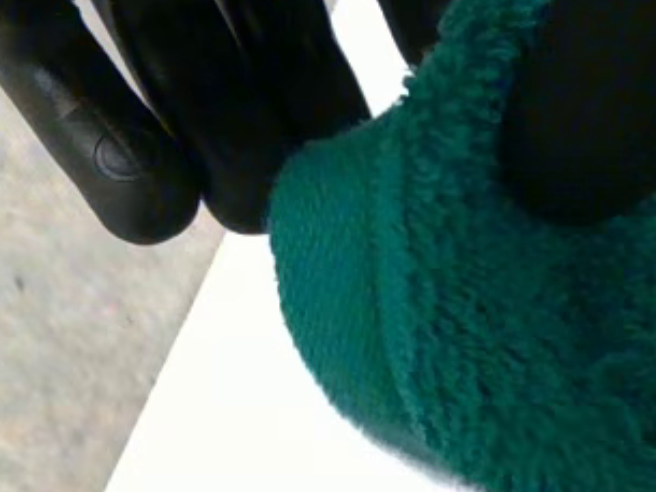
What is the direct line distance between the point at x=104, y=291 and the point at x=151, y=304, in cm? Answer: 3.1 cm.
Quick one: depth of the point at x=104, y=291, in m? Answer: 0.513 m.
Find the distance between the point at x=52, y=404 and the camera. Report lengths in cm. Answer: 49.7 cm.
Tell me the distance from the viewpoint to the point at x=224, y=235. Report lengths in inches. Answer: 21.8 in.
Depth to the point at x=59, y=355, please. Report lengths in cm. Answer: 50.0 cm.
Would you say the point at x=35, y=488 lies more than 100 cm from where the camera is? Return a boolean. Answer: False
